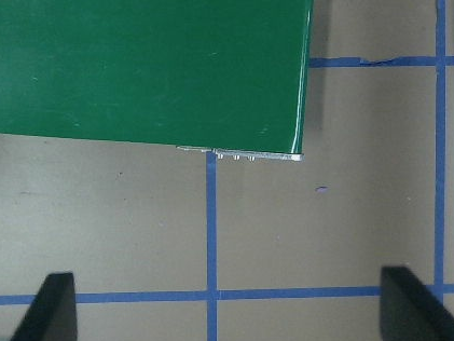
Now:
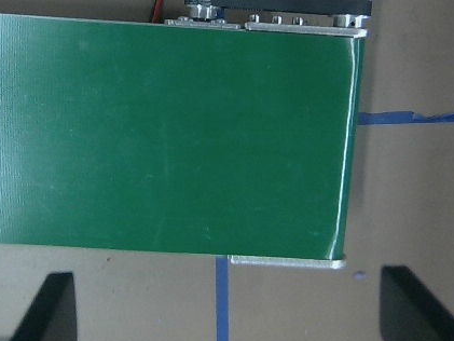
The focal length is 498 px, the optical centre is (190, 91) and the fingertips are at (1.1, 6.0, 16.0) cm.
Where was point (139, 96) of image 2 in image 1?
[145, 26]
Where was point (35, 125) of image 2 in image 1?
[63, 44]
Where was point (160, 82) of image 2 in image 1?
[161, 16]
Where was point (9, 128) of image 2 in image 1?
[44, 45]
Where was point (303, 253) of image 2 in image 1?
[271, 147]
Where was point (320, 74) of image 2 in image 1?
[281, 13]
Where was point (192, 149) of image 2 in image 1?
[184, 65]
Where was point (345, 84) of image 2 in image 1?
[300, 20]
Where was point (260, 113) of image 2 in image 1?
[236, 40]
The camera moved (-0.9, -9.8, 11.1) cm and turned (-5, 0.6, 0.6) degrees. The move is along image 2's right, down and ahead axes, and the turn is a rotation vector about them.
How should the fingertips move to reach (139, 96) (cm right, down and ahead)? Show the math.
In image 1: (145, 26)
Lens distortion: small
Corrected for the turn = (145, 26) rotated by (5, -0.6, -0.6) degrees = (138, -18)
Disparity in y = -18 − 96 = -114 px
Pixels from centre = -18 − 91 = -109 px
Depth = (focal length × move down − pixels from centre × move ahead) / disparity = (498 × (-9.8) − (-109) × 11.1) / (-114) = (-4880.4 − (-1209.9)) / (-114) = -3670.5 / (-114) = 32.2 cm
Right of the camera = (x − centre x) × depth / focal length = (139 − 190) × 32.2 / 498 = -3.3 cm
Down from the camera = (y − centre y) × depth / focal length = (96 − 91) × 32.2 / 498 = 0.3 cm
From the fingertips = (right, down, depth) − fingertips = (-3.3, 0.3, 32.2) − (1.1, 6.0, 16.0) = (-4.4, -5.7, 16.2) cm
Would closing now pinch that exact spot? no
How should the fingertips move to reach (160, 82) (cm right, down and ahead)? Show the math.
In image 1: (161, 16)
Lens distortion: small
Corrected for the turn = (161, 16) rotated by (5, -0.6, -0.6) degrees = (154, -29)
Disparity in y = -29 − 82 = -111 px
Pixels from centre = -29 − 91 = -120 px
Depth = (focal length × move down − pixels from centre × move ahead) / disparity = (498 × (-9.8) − (-120) × 11.1) / (-111) = (-4880.4 − (-1332)) / (-111) = -3548.4 / (-111) = 32.0 cm
Right of the camera = (x − centre x) × depth / focal length = (160 − 190) × 32.0 / 498 = -1.9 cm
Down from the camera = (y − centre y) × depth / focal length = (82 − 91) × 32.0 / 498 = -0.6 cm
From the fingertips = (right, down, depth) − fingertips = (-1.9, -0.6, 32.0) − (1.1, 6.0, 16.0) = (-3.0, -6.6, 16.0) cm
Would closing now pinch that exact spot? no
